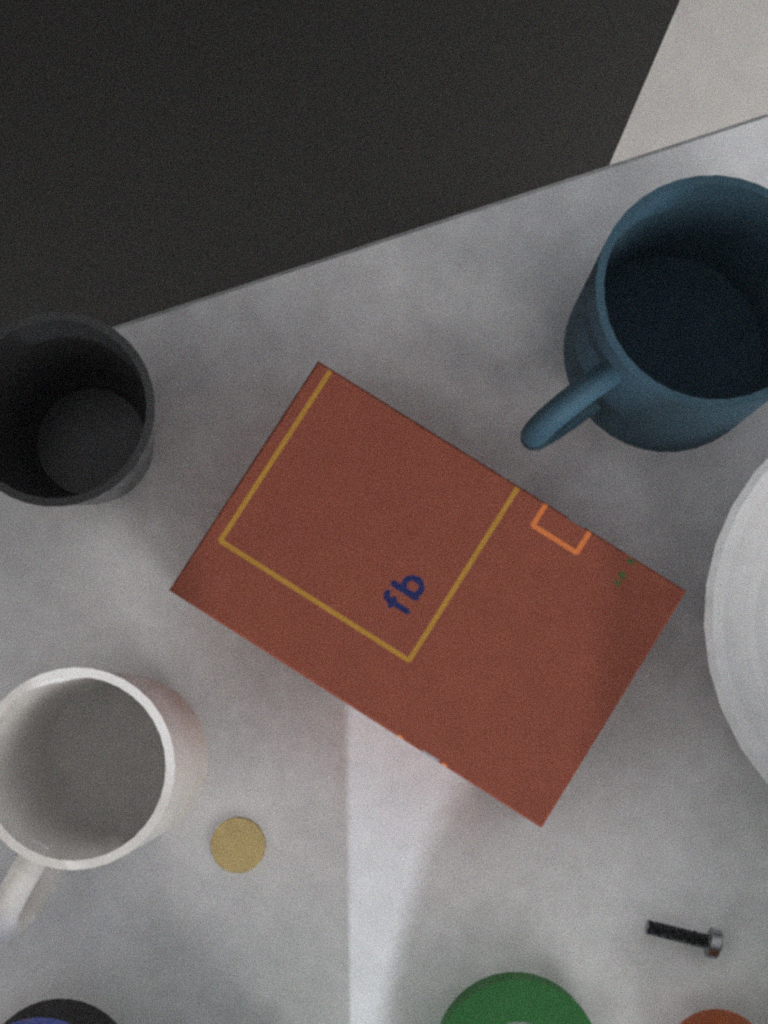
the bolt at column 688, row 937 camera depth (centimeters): 63.3
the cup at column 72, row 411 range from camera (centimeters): 66.0
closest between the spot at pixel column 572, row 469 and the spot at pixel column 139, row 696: spot at pixel column 139, row 696
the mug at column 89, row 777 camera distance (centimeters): 64.2
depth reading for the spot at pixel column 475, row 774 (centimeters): 58.5
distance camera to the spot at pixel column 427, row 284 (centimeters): 67.1
